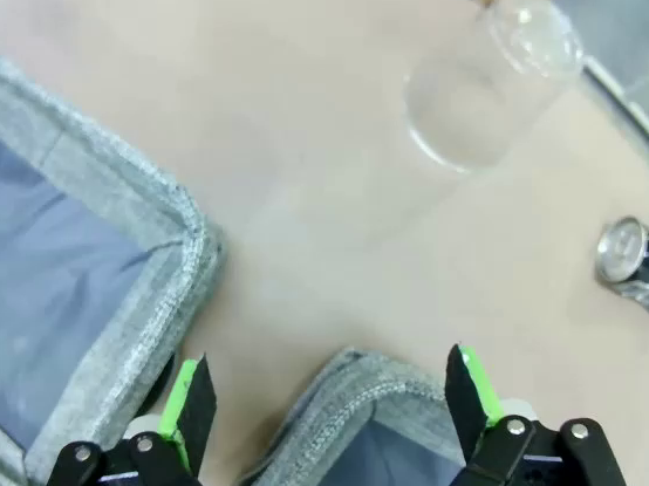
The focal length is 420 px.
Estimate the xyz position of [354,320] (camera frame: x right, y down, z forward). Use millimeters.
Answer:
(18, 46, 254)

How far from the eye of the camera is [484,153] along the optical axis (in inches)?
11.23

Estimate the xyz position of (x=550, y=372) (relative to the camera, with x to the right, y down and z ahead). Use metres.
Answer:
(0.162, 0.092, 0.271)

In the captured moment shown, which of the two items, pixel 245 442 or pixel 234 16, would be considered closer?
pixel 245 442

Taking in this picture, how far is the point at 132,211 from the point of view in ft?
0.753

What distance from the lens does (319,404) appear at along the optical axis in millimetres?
199

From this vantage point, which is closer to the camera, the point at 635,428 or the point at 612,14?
the point at 635,428

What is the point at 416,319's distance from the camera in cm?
26.0

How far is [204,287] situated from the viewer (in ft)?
0.662

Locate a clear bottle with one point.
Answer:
(487,86)

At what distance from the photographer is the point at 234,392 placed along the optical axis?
23.7 centimetres

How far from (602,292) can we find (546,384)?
0.088 metres

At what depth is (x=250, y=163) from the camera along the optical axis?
0.258 meters

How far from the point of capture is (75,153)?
0.747ft

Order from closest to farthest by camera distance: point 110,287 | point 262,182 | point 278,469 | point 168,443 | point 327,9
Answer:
point 168,443 < point 278,469 < point 110,287 < point 262,182 < point 327,9

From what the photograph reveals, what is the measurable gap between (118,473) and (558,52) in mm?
256

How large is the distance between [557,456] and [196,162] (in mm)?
238

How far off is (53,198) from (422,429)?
0.264 metres
